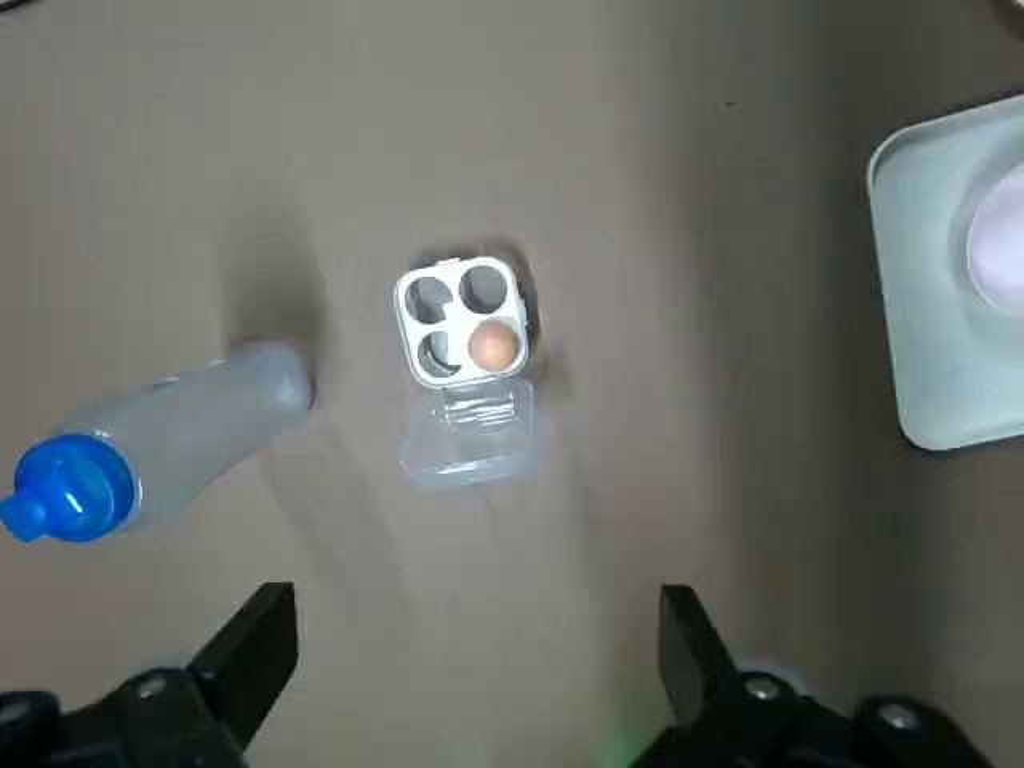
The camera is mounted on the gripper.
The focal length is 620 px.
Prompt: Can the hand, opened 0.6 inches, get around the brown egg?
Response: nope

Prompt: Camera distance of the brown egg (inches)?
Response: 19.5 inches

